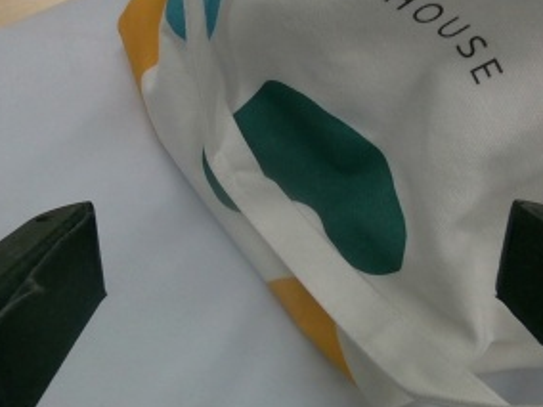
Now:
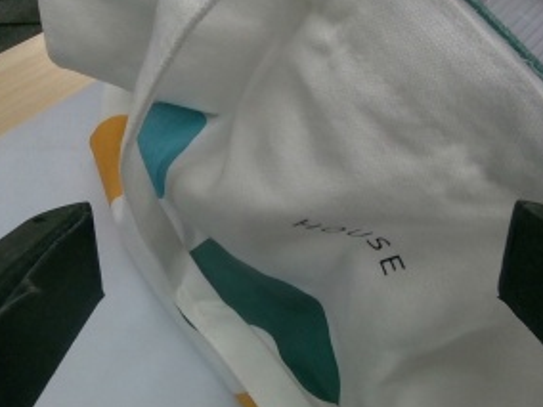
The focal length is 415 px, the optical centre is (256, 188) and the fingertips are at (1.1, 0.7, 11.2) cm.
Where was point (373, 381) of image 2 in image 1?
[447, 220]
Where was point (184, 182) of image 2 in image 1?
out of view
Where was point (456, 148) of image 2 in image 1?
out of view
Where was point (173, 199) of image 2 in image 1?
[226, 26]
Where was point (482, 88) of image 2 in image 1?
out of view
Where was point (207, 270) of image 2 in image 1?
[250, 136]
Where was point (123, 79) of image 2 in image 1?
out of view
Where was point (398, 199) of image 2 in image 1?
out of view
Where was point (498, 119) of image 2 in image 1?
out of view
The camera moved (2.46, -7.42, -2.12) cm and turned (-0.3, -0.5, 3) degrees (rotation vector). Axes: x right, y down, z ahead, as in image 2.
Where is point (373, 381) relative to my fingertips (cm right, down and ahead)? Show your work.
Same point in image 1: (447, 220)
Lens distortion: small
Corrected for the turn = (447, 220) rotated by (0.3, 0.5, -3) degrees = (453, 208)
Disparity in y = 208 - 381 = -173 px
Pixels from centre = 208 - 188 = 20 px
Depth = (focal length × move down - pixels from centre × move ahead) / disparity = (415 × (-7.42) - 20 × (-2.12)) / (-173) = (-3079.3 - (-42.4)) / (-173) = -3036.9 / (-173) = 17.6 cm
Right of the camera = (x - centre x) × depth / focal length = (373 - 256) × 17.6 / 415 = 5.0 cm
Down from the camera = (y - centre y) × depth / focal length = (381 - 188) × 17.6 / 415 = 8.2 cm
Offset = (right, down, depth) - fingertips = (5.0, 8.2, 17.6) - (1.1, 0.7, 11.2) = (3.9, 7.5, 6.4) cm
Is that point where the fingertips would close? no
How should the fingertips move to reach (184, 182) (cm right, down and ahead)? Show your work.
Same point in image 1: out of view, so can't triangulate
Depth ≈ 18.1 cm
Right of the camera = (x - centre x) × depth / focal length = (184 - 256) × 18.1 / 415 = -3.1 cm
Down from the camera = (y - centre y) × depth / focal length = (182 - 188) × 18.1 / 415 = -0.3 cm
Offset = (right, down, depth) - fingertips = (-3.1, -0.3, 18.1) - (1.1, 0.7, 11.2) = (-4.2, -1.0, 6.9) cm
Is that point where the fingertips would close? no
